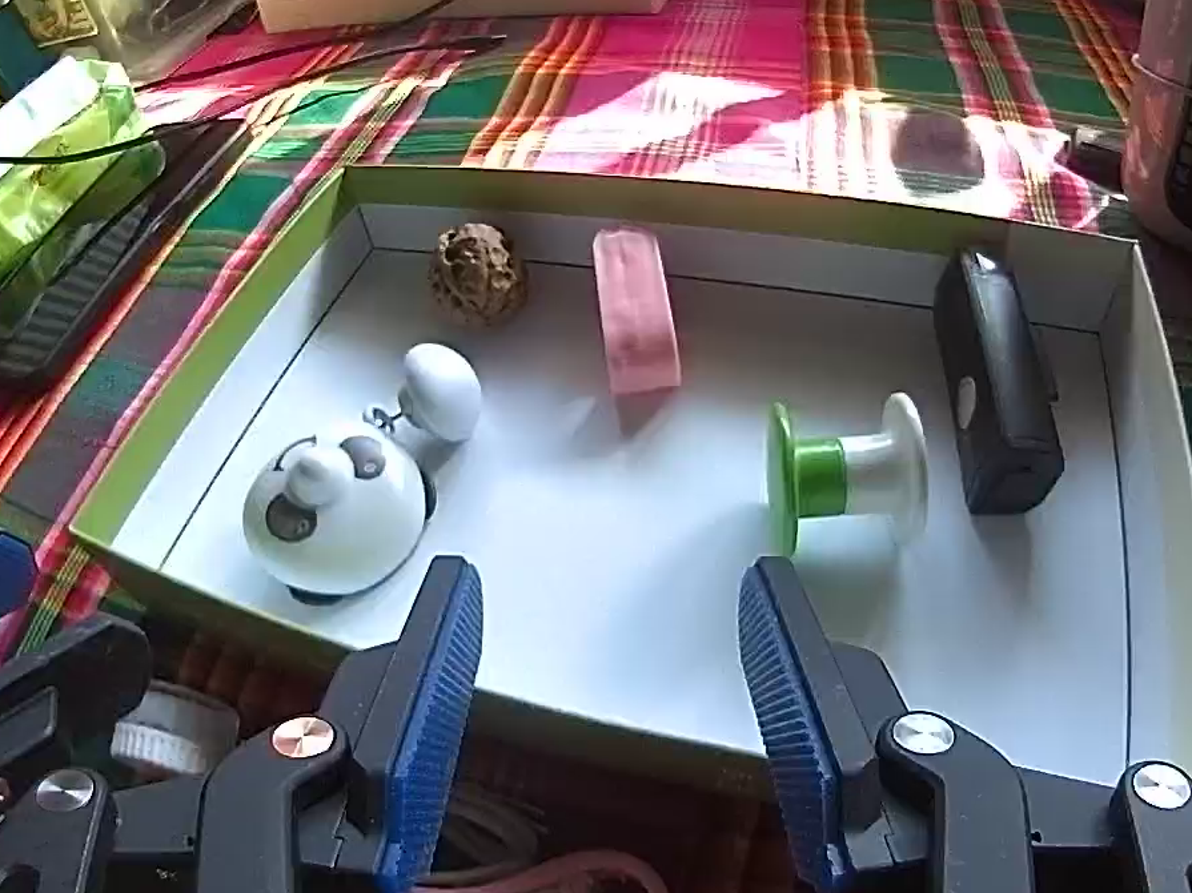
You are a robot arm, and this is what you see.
- Would the left arm have the shorter reach to the green-and-white spool, if arms stood at the photo's left and right edges?
- No
- If the picture were gradually cropped from its left side, which of the green-and-white spool or the walnut would survive longer?
- The green-and-white spool
- Is the horizontal gap from the shallow white tray seen at (1156, 547) to the left edge bigger than half the image width?
- Yes
- Taking max over x of the image's centre point and the panda toy, which would be picked, the centre or the object?
- The centre
